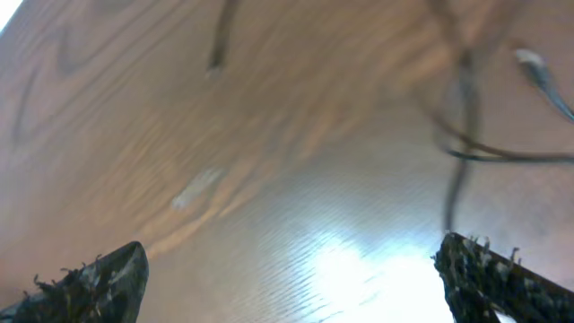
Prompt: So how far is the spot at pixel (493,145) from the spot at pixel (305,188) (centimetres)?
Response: 17.7

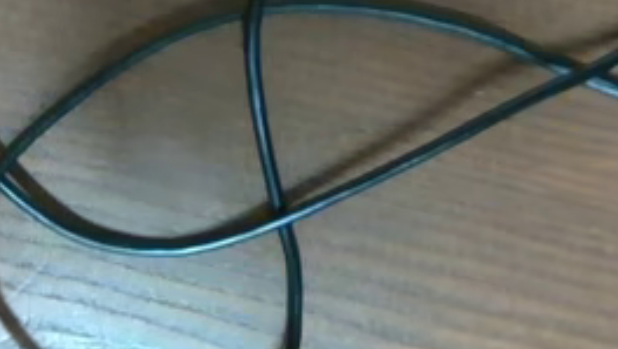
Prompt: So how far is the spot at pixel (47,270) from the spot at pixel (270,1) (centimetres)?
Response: 10.7

